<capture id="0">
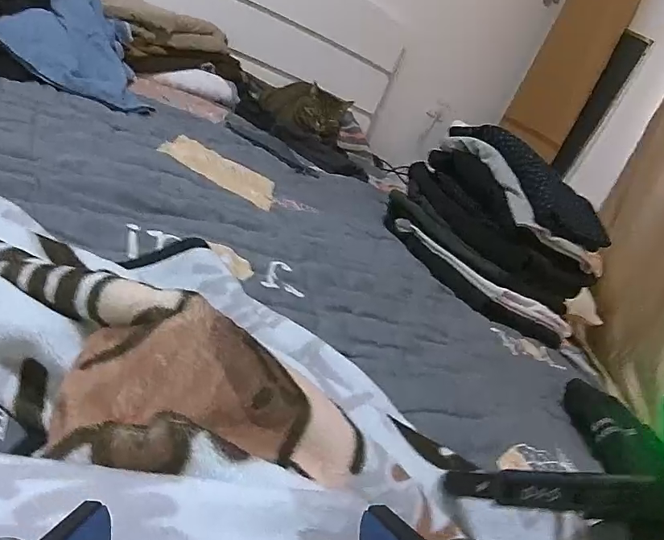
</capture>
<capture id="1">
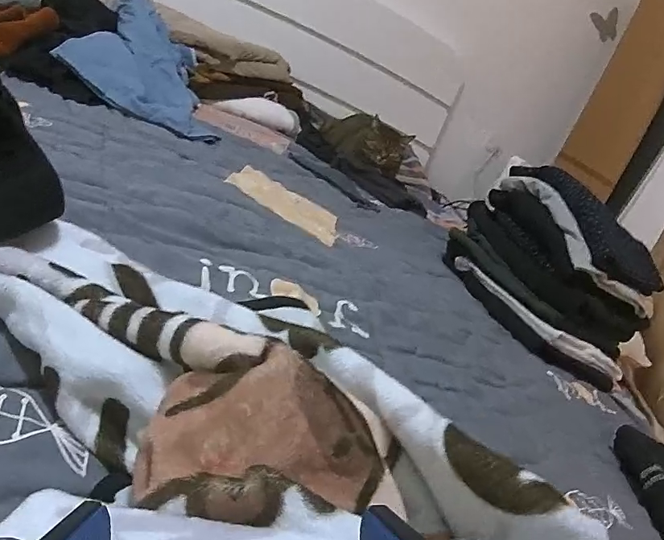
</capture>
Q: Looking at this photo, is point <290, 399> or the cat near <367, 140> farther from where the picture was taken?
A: The cat near <367, 140>
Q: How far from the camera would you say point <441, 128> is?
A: Roughly 196.5 cm
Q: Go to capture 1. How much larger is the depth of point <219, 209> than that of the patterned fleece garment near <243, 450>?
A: Roughly 50.1 cm
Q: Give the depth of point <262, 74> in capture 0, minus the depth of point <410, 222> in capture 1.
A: 44.7 cm
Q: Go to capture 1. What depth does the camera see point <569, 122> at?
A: Roughly 215.2 cm
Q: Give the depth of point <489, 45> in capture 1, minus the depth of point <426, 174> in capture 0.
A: 82.2 cm
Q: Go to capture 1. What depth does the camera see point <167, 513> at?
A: Roughly 18.9 cm
